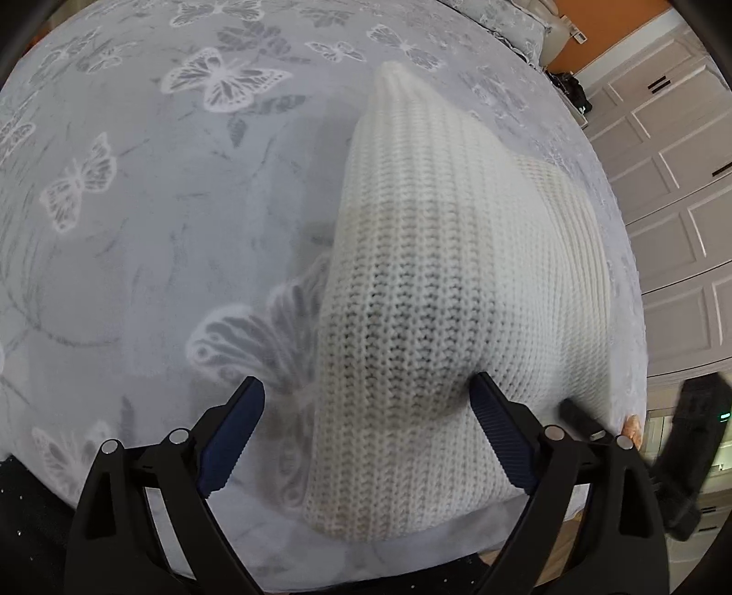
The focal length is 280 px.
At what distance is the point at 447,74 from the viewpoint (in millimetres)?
307

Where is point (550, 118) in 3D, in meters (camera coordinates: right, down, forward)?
(0.502, -0.485, 0.521)

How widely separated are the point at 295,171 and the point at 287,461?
16.9cm

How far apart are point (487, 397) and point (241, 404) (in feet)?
0.293

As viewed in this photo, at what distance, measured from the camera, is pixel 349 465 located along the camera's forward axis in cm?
10.4

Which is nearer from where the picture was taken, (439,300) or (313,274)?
(439,300)

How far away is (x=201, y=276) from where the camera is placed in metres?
0.127

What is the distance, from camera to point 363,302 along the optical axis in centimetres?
10.1

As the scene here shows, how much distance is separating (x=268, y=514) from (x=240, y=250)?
14.0 centimetres

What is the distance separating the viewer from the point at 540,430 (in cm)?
6.7

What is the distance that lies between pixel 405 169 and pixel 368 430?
0.110m

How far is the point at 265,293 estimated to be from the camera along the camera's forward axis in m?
0.137

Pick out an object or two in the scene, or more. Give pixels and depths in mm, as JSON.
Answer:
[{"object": "small white knitted garment", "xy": [438, 274], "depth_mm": 100}, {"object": "grey butterfly-print bedsheet", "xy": [137, 228], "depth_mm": 117}]

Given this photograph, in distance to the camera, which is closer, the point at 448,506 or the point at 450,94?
the point at 448,506

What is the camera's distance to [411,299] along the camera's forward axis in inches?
3.89

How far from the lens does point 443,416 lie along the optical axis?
0.352ft

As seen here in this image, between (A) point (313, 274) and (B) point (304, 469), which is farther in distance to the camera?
(A) point (313, 274)

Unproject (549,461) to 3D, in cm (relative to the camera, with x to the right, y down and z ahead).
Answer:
(4.9, 4.3, 5.3)
